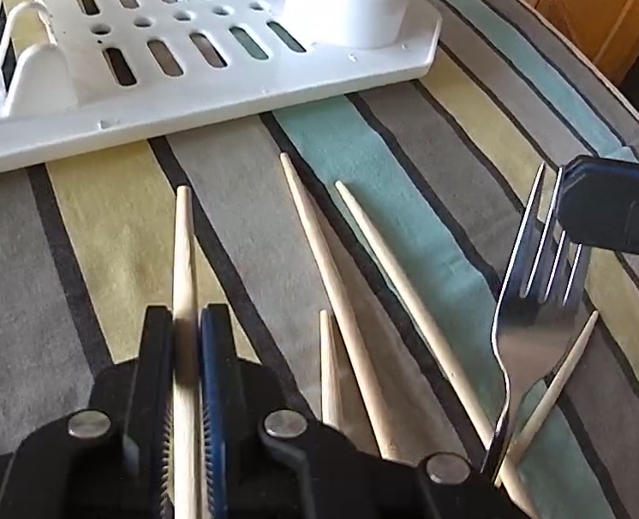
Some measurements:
* **nearest pick (the point at <4, 116>, the point at <366, 187>):** The point at <4, 116>
* **distance camera to the point at <121, 60>:** 22.0 cm
* **distance camera to the point at <81, 421>:** 7.6 cm
* **the point at <420, 428> z distance from camera:** 17.5 cm
* **the point at <457, 50> observed depth:** 32.4 cm
* **camera depth of the point at <300, 225>:** 20.5 cm
